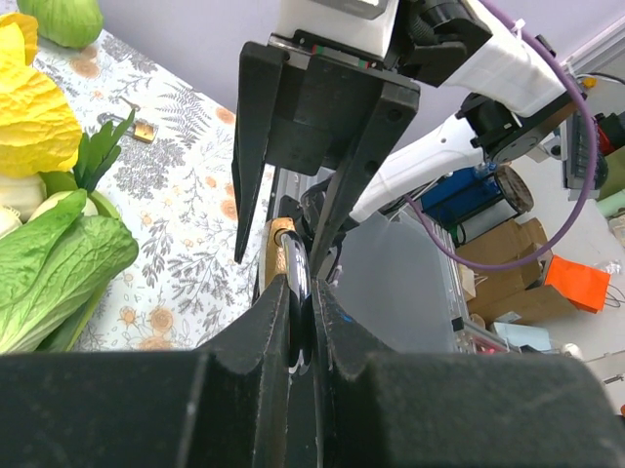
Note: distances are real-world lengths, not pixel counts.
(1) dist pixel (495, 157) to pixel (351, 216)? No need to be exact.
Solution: About 20 centimeters
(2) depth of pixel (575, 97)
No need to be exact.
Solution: About 40 centimeters
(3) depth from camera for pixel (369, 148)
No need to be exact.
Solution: About 21 centimeters
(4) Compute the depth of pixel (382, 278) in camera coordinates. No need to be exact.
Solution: About 79 centimeters
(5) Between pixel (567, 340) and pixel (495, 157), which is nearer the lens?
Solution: Pixel (495, 157)
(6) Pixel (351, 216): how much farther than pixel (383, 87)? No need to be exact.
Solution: About 36 centimeters
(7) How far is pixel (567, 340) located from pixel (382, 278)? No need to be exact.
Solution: About 179 centimeters
